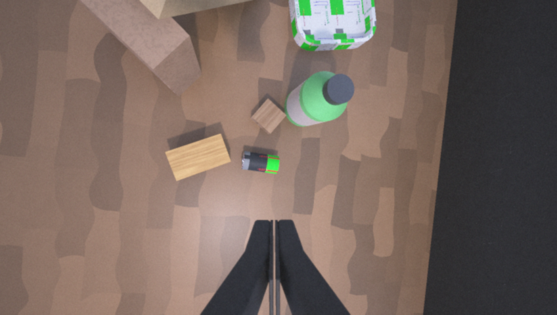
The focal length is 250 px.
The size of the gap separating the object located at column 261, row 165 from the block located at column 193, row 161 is 1.5 cm.
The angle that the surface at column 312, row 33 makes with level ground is 0 degrees.
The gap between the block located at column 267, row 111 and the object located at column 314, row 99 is 0.4 cm.
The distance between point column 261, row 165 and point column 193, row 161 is 8.8 cm.
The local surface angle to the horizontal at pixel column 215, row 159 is 0 degrees.
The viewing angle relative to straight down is 13 degrees.
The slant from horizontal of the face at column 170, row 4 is 90 degrees.
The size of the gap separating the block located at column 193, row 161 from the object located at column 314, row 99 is 10.0 cm.
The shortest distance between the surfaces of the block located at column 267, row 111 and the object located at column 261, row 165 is 3.0 cm.
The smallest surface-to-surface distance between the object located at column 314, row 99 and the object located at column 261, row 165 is 5.5 cm.
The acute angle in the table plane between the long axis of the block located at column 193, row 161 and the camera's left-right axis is 19 degrees.
